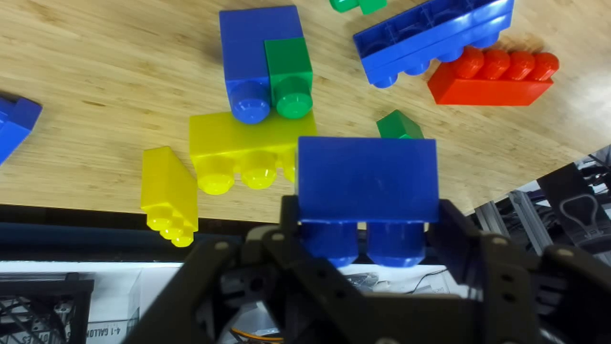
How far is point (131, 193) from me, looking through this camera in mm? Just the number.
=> 484
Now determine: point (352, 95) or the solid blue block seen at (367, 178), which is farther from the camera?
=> point (352, 95)
